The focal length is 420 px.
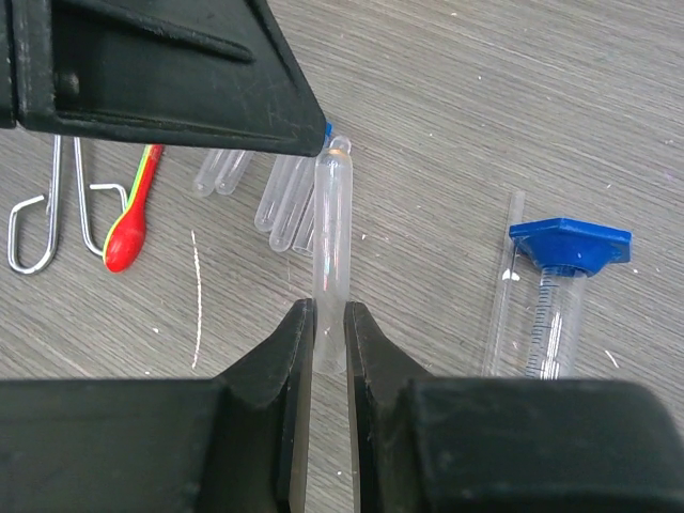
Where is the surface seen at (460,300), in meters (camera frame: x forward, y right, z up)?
(0.227, 0.067, -0.021)

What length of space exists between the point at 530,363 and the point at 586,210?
9.8 centimetres

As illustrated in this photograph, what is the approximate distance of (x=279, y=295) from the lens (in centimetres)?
23.5

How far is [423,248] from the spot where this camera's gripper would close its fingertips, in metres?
0.10

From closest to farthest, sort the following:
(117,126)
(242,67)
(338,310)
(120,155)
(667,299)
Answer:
(117,126) → (242,67) → (338,310) → (667,299) → (120,155)

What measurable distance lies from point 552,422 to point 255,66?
110 millimetres

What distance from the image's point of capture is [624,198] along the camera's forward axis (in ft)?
0.78

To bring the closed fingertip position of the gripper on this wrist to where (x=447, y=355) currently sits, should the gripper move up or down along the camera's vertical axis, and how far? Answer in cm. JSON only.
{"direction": "down", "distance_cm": 3.1}

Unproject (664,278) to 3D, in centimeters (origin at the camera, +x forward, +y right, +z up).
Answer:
(22.3, 17.6, -0.9)

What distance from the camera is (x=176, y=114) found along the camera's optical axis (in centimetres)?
10.3

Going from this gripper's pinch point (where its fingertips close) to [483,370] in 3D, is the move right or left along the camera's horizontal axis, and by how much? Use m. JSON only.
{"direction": "right", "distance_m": 0.078}

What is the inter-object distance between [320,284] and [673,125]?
247 millimetres

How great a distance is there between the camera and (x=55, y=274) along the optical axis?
0.25 meters

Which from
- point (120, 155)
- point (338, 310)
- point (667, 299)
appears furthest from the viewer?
point (120, 155)

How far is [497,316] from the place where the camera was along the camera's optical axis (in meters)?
0.22

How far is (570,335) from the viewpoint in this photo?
0.20m

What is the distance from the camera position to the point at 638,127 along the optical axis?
250mm

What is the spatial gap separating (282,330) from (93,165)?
0.742 feet

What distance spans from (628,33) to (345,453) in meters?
0.31

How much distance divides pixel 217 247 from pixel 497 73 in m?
0.21

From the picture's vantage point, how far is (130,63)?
9.3cm

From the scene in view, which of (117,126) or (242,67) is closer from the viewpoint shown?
(117,126)

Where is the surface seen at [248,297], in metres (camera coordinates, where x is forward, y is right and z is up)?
(0.236, -0.049, -0.020)

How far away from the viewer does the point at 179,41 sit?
0.318 ft

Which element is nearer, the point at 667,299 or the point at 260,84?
the point at 260,84

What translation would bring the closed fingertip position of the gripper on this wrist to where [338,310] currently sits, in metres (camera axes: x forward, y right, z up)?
(0.002, 0.003, 0.000)
